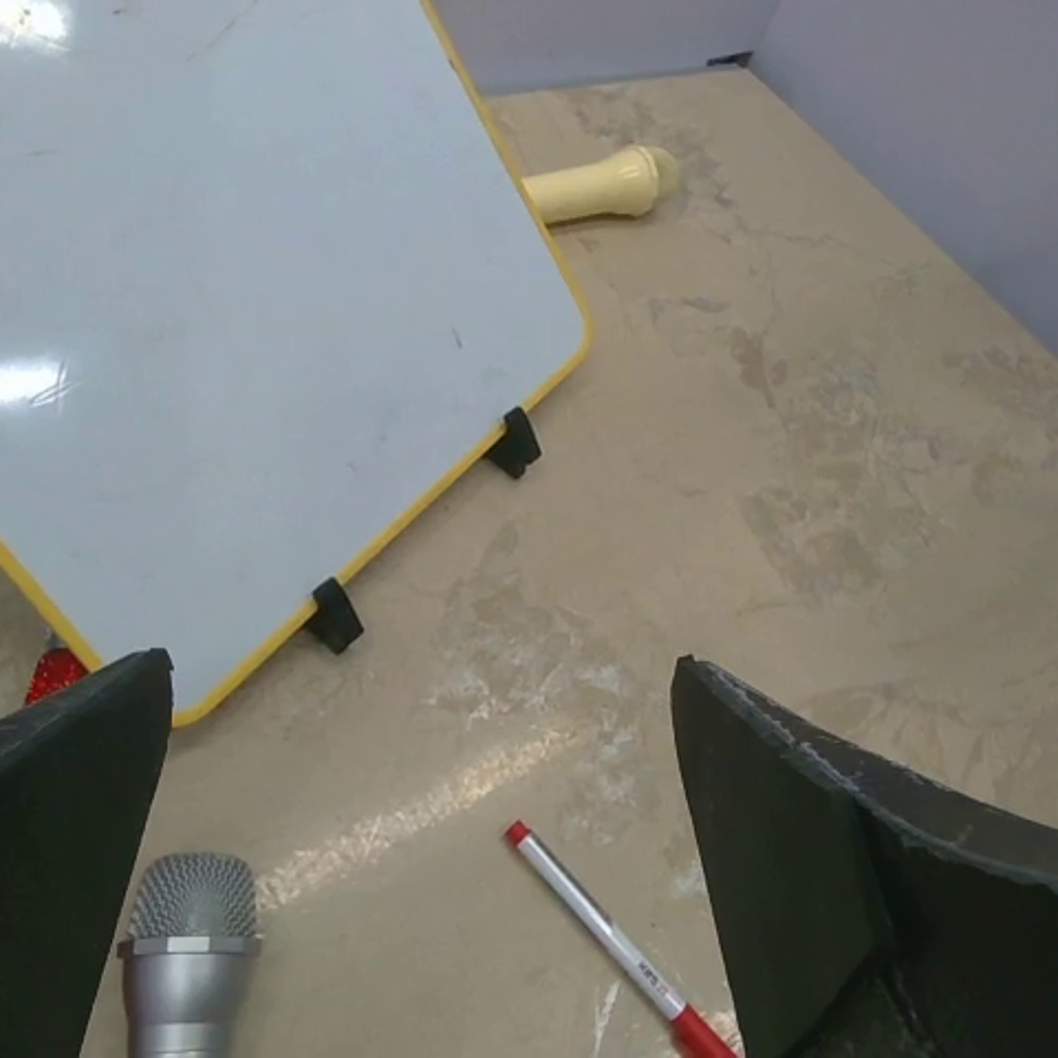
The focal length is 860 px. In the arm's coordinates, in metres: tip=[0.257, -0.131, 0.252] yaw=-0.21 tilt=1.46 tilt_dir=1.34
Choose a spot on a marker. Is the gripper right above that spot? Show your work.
Marker: at (638, 970)
Going straight down, the gripper lands at: (319, 937)
Offset right in the image: about 0.133 m
Offset up in the image: about -0.010 m
Image right, in the arm's axes = (cos(yaw), sin(yaw)) = (cos(-0.21), sin(-0.21)) = (0.978, -0.208)
Image up, in the arm's axes = (-sin(yaw), cos(yaw)) = (0.208, 0.978)
Move = offset right * image right + offset up * image up = 0.133 * (0.978, -0.208) + (-0.010) * (0.208, 0.978) = (0.128, -0.037) m
Target = tip + move = (0.257, -0.131) + (0.128, -0.037) = (0.385, -0.168) m
Length of the move = sqrt(0.128^2 + (-0.037)^2) = 0.133 m
Lined up (within 0.02 m)? 0.133 >= 0.02, so no
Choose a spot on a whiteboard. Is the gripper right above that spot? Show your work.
Whiteboard: at (192, 281)
Going straight down, the gripper lands at: (319, 937)
Offset right in the image: about -0.084 m
Offset up in the image: about 0.232 m
Image right, in the arm's axes = (cos(yaw), sin(yaw)) = (cos(-0.21), sin(-0.21)) = (0.978, -0.208)
Image up, in the arm's axes = (-sin(yaw), cos(yaw)) = (0.208, 0.978)
Move = offset right * image right + offset up * image up = -0.084 * (0.978, -0.208) + 0.232 * (0.208, 0.978) = (-0.034, 0.244) m
Target = tip + move = (0.257, -0.131) + (-0.034, 0.244) = (0.223, 0.113) m
Length of the move = sqrt((-0.034)^2 + 0.244^2) = 0.246 m
Lined up (within 0.02 m)? 0.246 >= 0.02, so no
